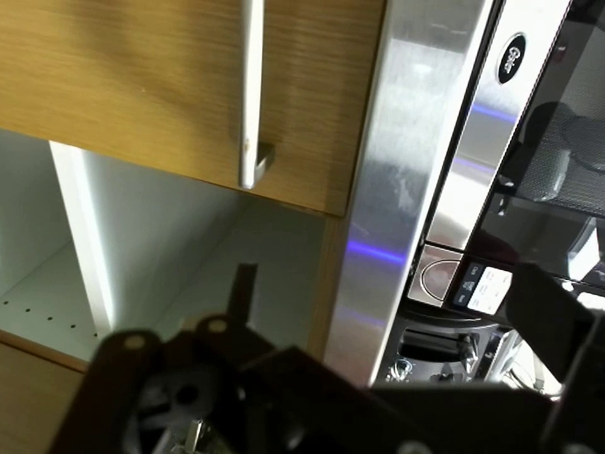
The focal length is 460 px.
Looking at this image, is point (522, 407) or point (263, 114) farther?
point (263, 114)

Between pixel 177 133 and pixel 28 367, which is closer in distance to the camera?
pixel 177 133

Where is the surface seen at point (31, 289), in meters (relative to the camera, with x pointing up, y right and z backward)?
(-0.078, -0.337, -0.571)

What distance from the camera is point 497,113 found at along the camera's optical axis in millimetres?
378

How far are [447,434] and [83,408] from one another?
6.7cm

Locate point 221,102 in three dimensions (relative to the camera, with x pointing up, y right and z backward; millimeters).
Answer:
(68, -45, -254)

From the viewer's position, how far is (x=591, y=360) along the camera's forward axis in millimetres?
94

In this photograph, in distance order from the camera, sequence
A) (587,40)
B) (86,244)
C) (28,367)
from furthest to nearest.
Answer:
(28,367), (86,244), (587,40)

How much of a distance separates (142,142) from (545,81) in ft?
0.97

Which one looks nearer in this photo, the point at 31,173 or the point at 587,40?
the point at 587,40

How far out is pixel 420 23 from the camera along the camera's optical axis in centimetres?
17.8

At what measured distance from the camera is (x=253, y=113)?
217 mm

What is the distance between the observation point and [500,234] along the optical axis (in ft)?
1.47

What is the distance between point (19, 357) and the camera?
48.5 cm

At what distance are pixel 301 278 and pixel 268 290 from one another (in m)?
0.05

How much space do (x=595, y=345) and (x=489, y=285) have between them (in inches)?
16.15

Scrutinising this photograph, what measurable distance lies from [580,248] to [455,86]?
32.0cm

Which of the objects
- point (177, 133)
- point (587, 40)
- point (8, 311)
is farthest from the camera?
point (8, 311)

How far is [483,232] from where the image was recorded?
45.3 cm

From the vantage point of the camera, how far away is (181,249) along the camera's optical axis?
0.57 meters

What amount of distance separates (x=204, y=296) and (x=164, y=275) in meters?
0.07

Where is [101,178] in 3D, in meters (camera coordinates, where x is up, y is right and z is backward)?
(0.041, -0.170, -0.389)

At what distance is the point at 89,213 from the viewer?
39.2 centimetres
